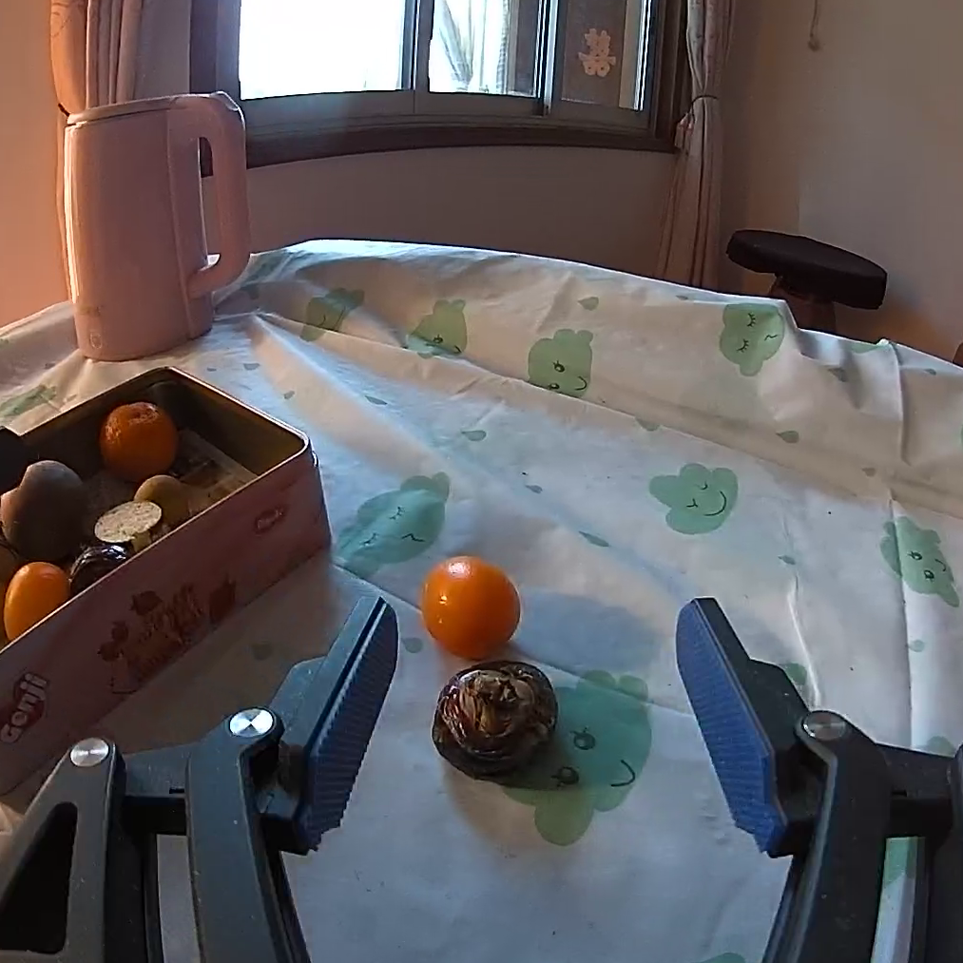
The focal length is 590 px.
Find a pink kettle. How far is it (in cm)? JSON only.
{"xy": [144, 275], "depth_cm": 37.9}
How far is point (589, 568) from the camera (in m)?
0.237
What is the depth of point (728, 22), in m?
1.718
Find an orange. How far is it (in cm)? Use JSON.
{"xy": [471, 606], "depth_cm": 18.9}
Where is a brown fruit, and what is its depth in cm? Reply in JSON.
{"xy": [43, 515], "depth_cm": 18.9}
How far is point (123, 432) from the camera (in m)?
0.246
